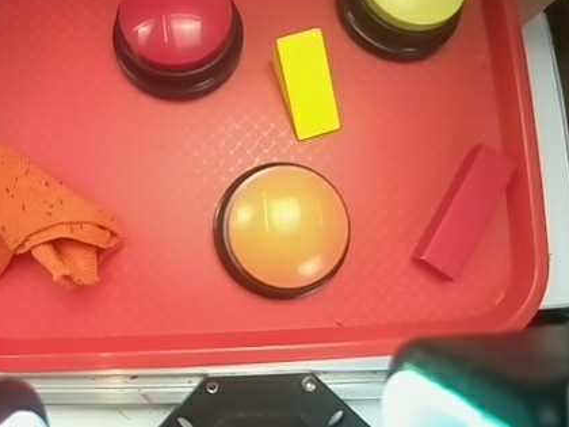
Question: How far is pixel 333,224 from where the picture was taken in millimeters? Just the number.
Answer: 280

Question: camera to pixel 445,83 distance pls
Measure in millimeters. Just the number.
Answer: 334

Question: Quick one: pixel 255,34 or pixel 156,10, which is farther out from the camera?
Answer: pixel 255,34

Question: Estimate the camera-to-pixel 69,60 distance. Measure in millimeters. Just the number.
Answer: 297

